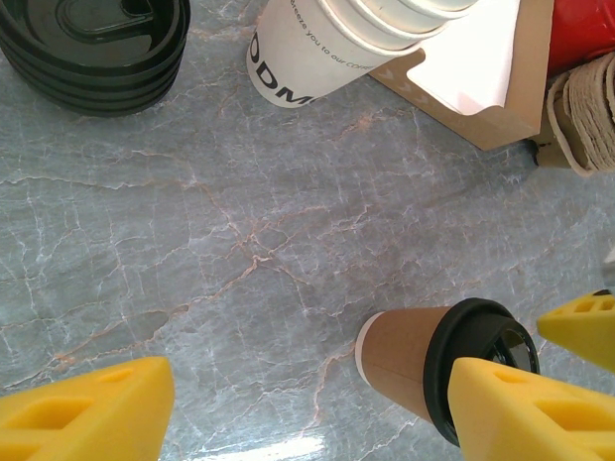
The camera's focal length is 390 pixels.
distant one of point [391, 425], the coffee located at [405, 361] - point [391, 425]
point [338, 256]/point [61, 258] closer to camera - point [61, 258]
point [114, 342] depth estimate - 22 cm
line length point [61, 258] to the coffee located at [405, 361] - 21 cm
